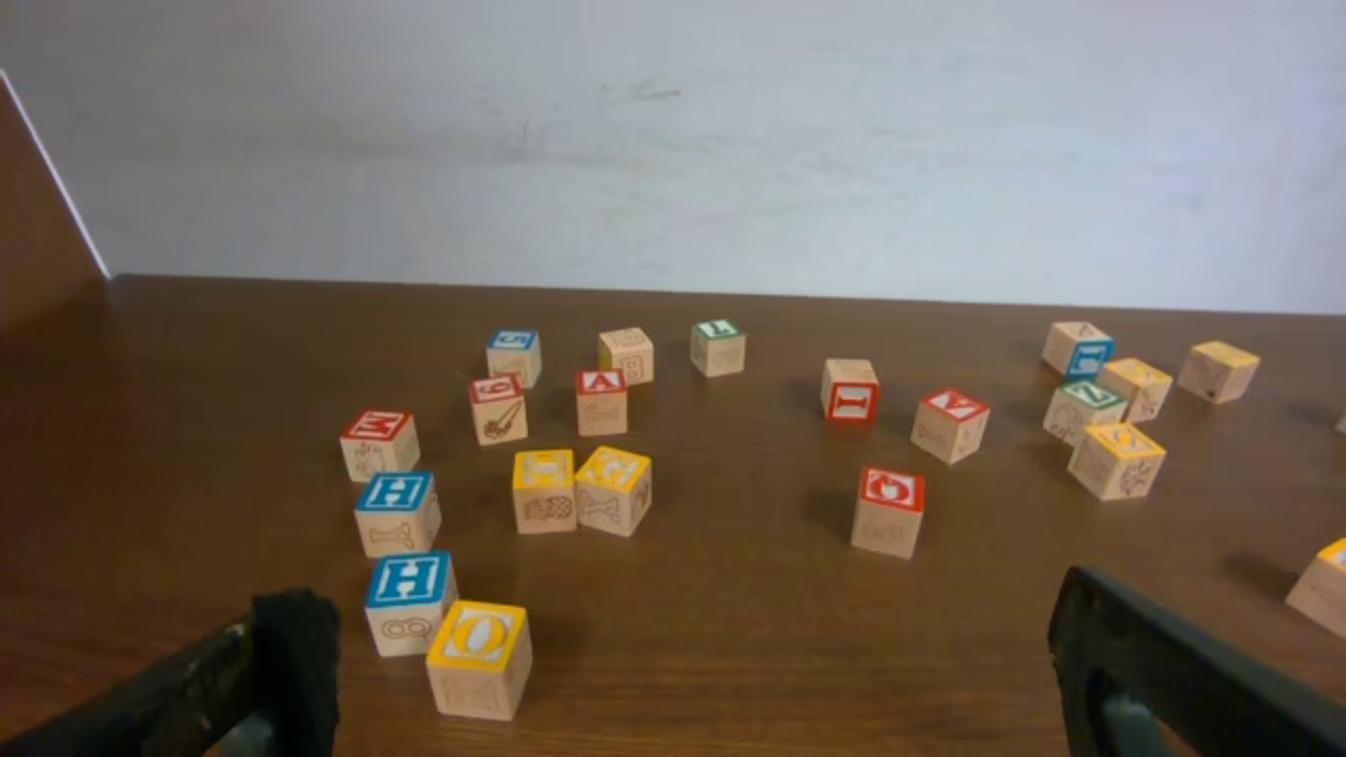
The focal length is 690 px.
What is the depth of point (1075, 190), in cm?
56.9
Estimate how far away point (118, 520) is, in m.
0.356
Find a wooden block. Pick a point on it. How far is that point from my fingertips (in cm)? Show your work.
Where the fingertips would meet: pixel (667, 622), depth ≈ 9.5 cm
Wooden block: pixel (478, 661), depth ≈ 25.2 cm
Forward = object depth - fingertip depth = 25.2 - 9.5 = 15.7 cm
Right of the fingertips ≈ -7.2 cm
Down from the fingertips ≈ 7.0 cm
Distance = √(forward² + right² + down²) = √(15.7² + (-7.2)² + 7.0²) = 18.6 cm
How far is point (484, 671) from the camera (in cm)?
24.9
